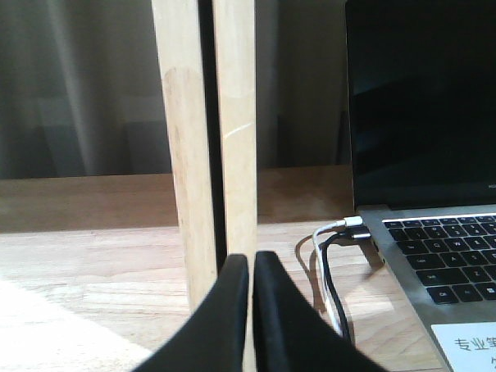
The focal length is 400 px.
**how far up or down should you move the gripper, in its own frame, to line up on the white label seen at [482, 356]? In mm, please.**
Move the gripper 132mm down.

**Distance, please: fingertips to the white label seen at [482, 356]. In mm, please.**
Looks like 225mm.

